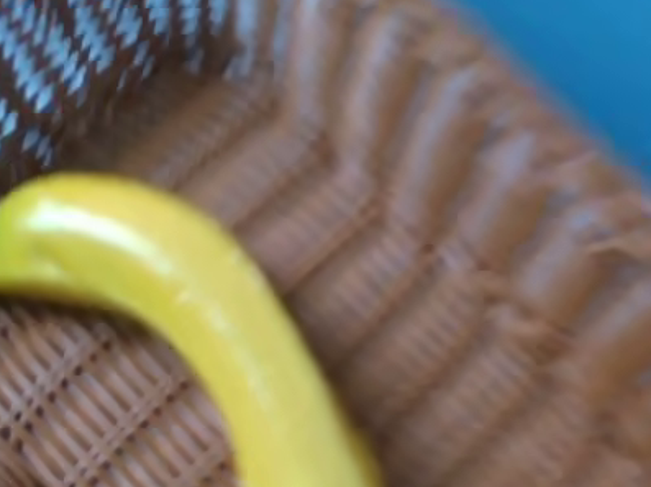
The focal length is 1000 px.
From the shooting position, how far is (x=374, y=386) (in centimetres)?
31.3

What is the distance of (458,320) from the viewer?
32.1 centimetres

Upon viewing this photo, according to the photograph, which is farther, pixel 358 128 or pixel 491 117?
pixel 358 128

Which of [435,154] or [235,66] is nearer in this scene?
[435,154]

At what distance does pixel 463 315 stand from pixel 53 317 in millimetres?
131

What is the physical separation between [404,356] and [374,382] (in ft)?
0.042

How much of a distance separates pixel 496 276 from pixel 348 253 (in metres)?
0.049

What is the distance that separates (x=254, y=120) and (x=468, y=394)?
0.121m

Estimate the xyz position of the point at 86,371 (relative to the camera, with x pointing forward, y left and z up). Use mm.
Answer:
(318, 75, -40)

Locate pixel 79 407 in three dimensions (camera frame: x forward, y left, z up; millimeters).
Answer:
(314, 76, -51)

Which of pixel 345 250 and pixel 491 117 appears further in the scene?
pixel 345 250

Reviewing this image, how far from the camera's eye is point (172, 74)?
36.2 cm

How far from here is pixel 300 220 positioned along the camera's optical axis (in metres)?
0.334

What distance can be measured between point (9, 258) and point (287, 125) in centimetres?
10.2

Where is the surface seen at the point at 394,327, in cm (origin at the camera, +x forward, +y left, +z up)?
(32.0, -2.2, -2.7)

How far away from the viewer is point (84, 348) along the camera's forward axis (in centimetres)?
32.1

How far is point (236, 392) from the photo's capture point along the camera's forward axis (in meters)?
0.284

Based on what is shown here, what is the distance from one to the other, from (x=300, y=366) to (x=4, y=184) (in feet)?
0.408

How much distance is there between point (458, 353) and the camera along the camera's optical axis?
1.041 feet

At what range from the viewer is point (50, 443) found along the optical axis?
1.019 feet

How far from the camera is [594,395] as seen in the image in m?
0.310
